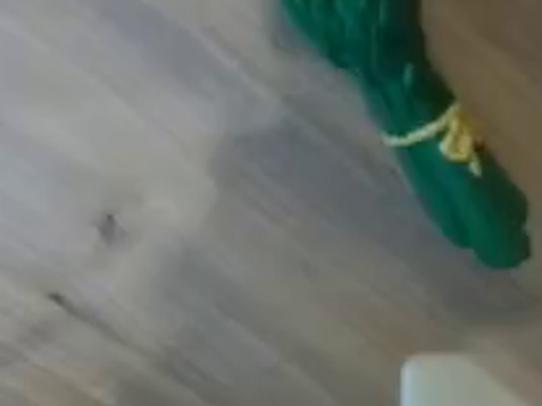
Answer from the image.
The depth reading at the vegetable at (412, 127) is 10.1 inches.
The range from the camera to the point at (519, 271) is 11.7 inches.
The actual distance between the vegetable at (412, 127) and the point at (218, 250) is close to 2.7 inches.
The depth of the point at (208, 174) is 10.9 inches.
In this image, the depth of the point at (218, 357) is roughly 11.7 inches.
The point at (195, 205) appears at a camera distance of 11.0 inches.
